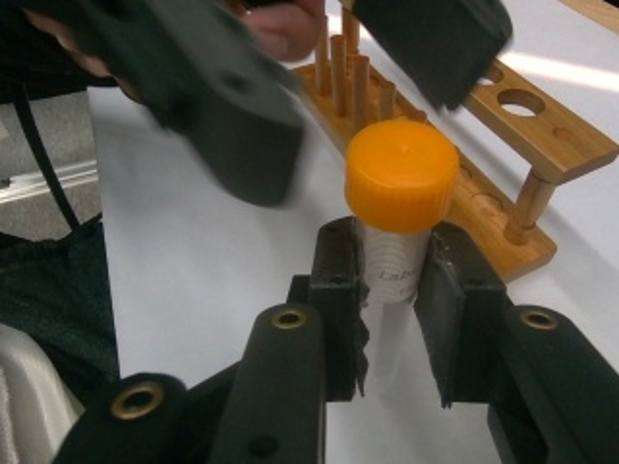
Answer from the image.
[INFO] relative depth the spot at (x=57, y=372) wrt the spot at (x=511, y=273): 4.2 cm
[INFO] relative depth the spot at (x=118, y=142) wrt the spot at (x=308, y=424): 28.0 cm
[INFO] relative depth the spot at (x=109, y=132) wrt the spot at (x=515, y=374): 27.7 cm
[INFO] relative depth the spot at (x=2, y=256) wrt the orange-capped tube located at (x=395, y=217): 24.7 cm
